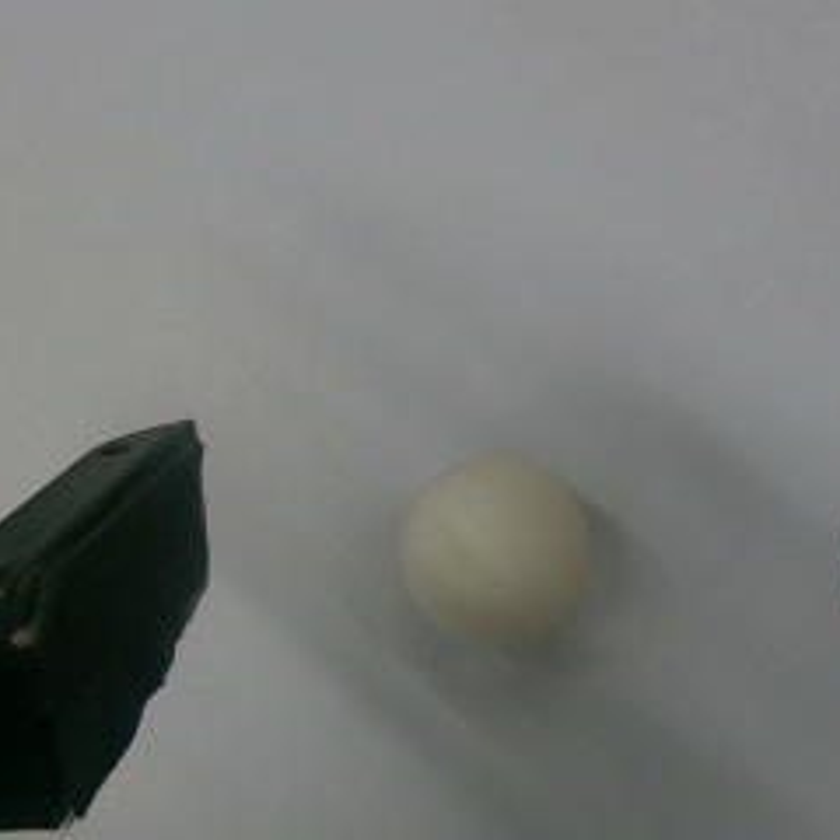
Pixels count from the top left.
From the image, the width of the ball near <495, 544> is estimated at 3.9 cm.
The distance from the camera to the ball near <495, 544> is 14.9 cm.
